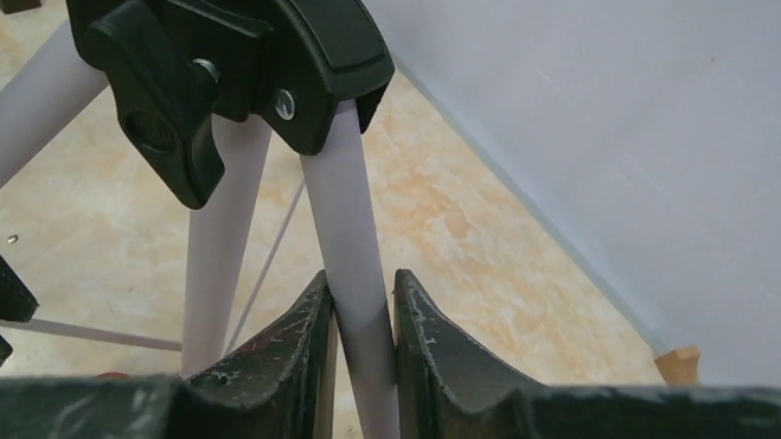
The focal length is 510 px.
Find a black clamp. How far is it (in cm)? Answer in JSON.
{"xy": [225, 29], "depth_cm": 9.6}
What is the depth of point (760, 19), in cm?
33.8
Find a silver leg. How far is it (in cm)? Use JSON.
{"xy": [334, 169], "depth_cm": 10.9}
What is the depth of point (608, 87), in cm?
42.9
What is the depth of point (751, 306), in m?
0.392
